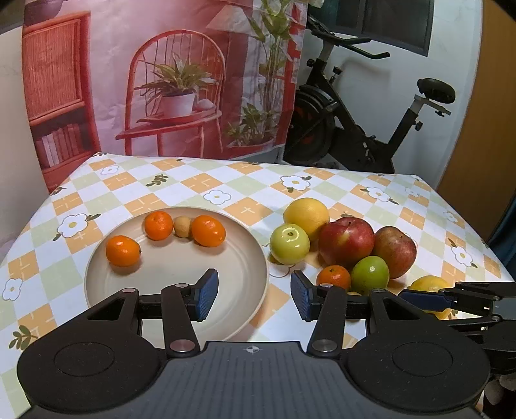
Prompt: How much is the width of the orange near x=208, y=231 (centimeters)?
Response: Roughly 4.3 cm.

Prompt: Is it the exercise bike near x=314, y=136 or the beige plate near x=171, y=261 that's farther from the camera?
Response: The exercise bike.

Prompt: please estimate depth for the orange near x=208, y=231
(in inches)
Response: Roughly 10.7 in.

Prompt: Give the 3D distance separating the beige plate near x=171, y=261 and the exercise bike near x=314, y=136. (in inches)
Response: Roughly 50.3 in.

